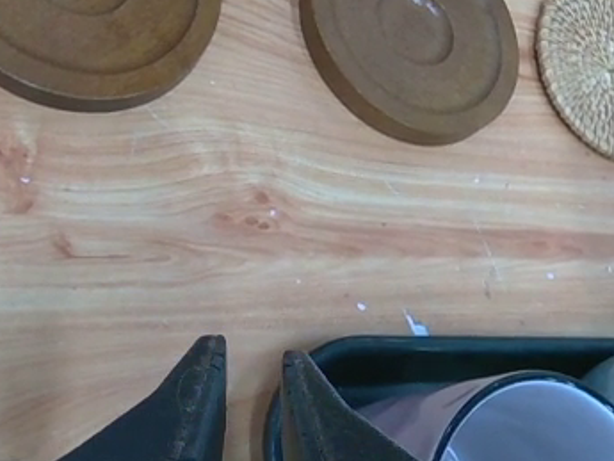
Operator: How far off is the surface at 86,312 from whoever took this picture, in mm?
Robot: Somewhere near 227 millimetres.
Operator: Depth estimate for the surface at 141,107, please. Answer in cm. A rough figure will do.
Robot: Approximately 26 centimetres.
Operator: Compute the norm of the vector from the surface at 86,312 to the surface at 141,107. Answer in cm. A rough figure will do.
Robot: 8 centimetres
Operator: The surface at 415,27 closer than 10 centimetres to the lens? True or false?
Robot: False
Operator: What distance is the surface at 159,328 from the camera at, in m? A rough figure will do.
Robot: 0.24 metres from the camera.
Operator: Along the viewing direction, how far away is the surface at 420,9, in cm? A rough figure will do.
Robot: Depth: 33 centimetres.
